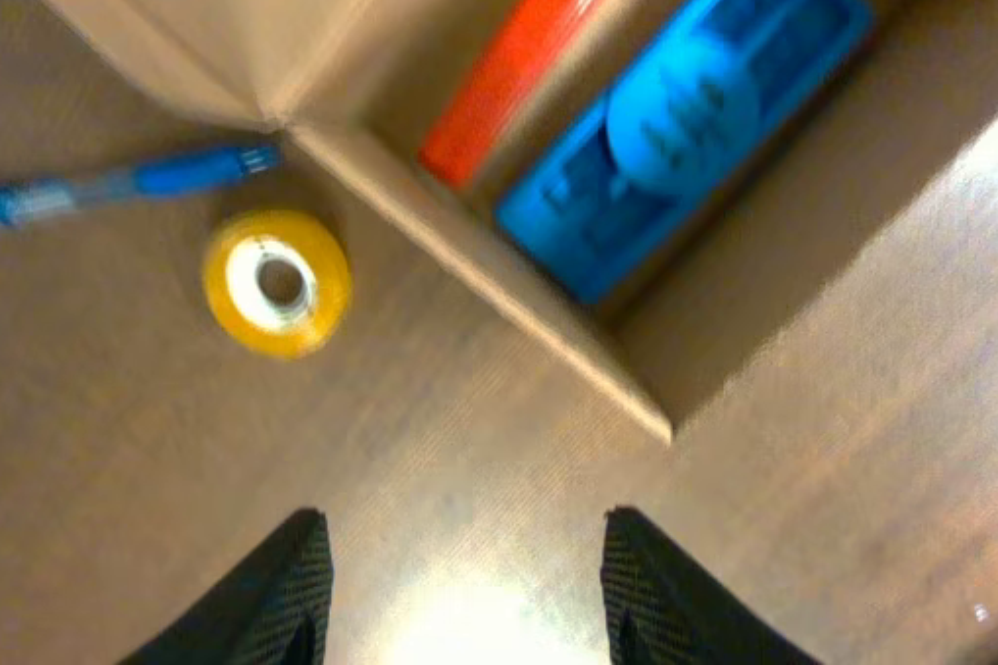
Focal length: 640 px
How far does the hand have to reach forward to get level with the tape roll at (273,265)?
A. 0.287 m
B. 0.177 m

B. 0.177 m

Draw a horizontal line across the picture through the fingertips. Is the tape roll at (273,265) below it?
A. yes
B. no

B. no

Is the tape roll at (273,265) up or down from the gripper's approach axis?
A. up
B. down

B. down

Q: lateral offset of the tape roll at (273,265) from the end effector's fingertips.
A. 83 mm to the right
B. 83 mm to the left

B. 83 mm to the left

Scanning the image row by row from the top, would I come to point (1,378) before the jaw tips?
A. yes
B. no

A. yes

